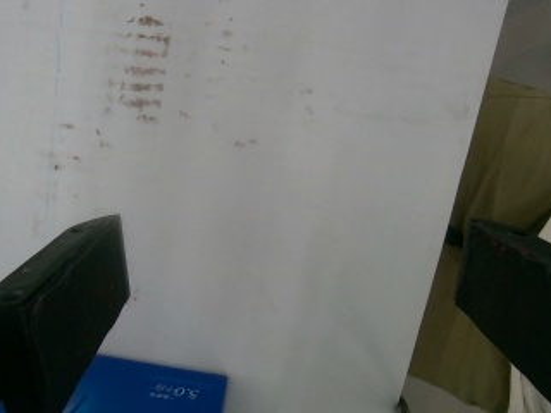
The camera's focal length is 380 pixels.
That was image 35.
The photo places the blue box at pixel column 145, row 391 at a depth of 0.26 meters.
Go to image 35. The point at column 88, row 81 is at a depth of 0.26 meters.
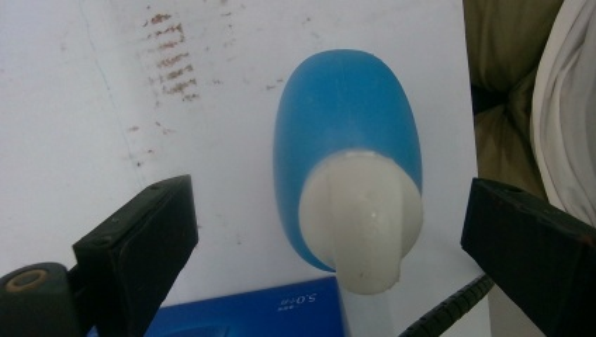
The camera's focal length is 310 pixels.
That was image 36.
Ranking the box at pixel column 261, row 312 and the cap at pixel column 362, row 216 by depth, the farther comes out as the box.
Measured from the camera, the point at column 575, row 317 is 0.06 meters away.
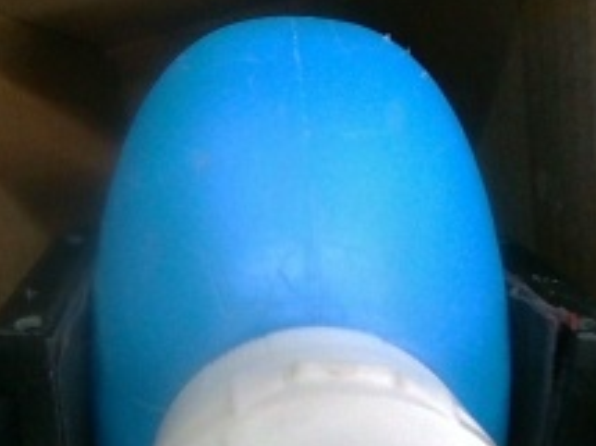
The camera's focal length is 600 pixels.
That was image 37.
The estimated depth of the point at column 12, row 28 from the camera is 0.13 meters.
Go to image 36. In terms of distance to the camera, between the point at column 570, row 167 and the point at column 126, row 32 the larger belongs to the point at column 570, row 167.
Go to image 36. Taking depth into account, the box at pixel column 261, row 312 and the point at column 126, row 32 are 0.26 meters apart.
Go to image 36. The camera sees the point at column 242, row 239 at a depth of 0.28 meters.
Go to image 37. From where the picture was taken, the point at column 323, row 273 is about 0.07 meters away.
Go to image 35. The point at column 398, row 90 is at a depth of 0.27 meters.
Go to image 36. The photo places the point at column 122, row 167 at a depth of 0.27 meters.
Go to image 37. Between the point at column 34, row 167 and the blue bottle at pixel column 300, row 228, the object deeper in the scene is the point at column 34, row 167.
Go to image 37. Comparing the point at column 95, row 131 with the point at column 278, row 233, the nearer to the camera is the point at column 278, row 233.
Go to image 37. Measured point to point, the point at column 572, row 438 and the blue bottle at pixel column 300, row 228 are 0.04 meters apart.
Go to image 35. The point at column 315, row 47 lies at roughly 0.26 meters from the camera.
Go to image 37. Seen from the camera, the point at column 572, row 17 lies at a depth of 0.08 meters.
